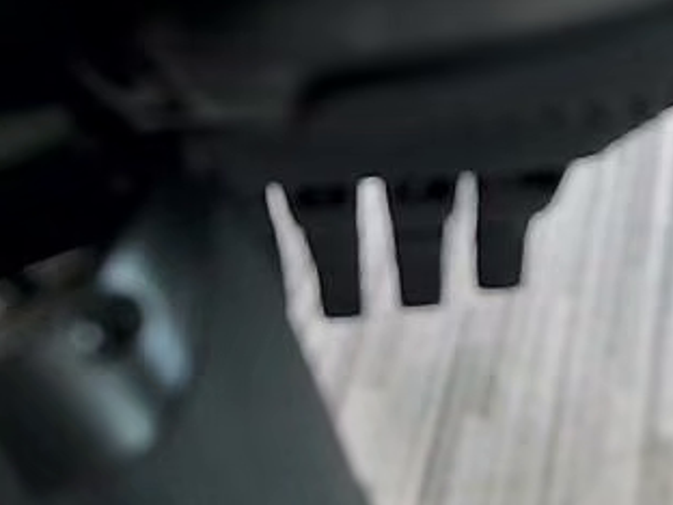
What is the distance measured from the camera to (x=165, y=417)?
70 mm

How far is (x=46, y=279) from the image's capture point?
6.9 cm

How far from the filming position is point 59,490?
0.069m

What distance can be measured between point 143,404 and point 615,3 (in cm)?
5.8

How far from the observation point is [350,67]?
5.6cm

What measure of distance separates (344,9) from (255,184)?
2.6 cm

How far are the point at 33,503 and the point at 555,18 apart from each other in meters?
0.067

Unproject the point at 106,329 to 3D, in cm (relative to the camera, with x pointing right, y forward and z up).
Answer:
(-2.2, 6.8, -0.7)

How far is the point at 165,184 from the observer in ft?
0.233

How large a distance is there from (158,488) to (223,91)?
0.042 meters

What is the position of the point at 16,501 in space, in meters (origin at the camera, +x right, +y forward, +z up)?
(-0.031, 0.069, -0.024)

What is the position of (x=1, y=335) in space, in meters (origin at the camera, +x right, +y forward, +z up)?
(-0.031, 0.066, -0.008)

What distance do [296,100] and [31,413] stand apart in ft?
0.127

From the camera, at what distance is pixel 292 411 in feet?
0.285

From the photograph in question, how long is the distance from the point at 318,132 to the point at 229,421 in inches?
1.37

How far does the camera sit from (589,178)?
0.607m

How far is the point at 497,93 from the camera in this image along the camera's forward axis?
0.192ft

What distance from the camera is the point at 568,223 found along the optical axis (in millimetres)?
596
